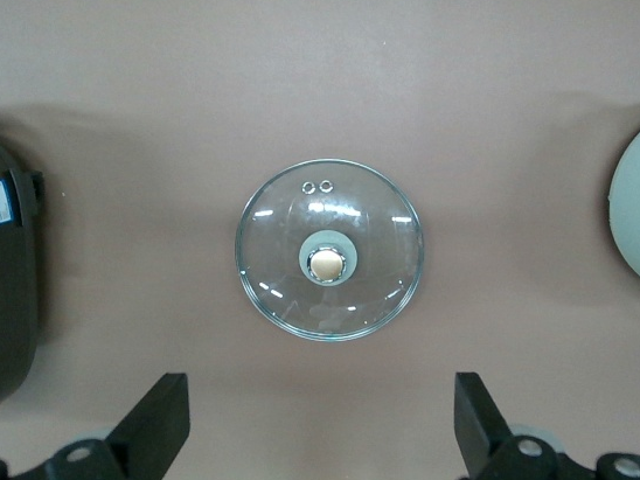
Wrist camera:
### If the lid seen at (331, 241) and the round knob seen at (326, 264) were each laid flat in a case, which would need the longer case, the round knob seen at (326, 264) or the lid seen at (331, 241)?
the lid

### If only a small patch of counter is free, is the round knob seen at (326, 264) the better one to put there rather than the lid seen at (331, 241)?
yes

